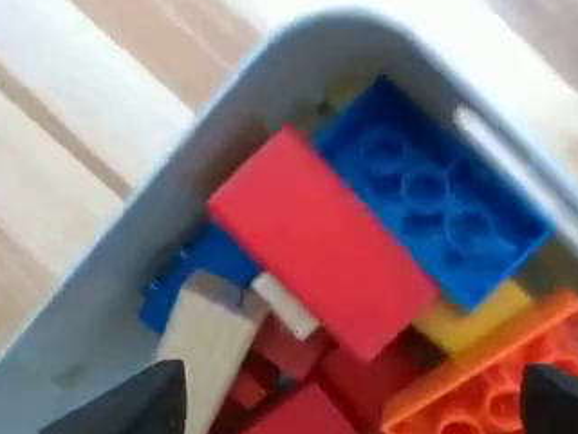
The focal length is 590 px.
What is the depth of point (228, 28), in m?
0.205
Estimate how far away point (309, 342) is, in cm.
18.3
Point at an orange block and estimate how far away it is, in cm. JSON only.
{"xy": [450, 424], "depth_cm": 16.8}
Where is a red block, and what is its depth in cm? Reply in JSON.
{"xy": [286, 207], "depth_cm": 14.7}
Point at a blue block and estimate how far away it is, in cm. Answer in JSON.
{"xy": [454, 212], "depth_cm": 15.6}
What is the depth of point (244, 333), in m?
0.170
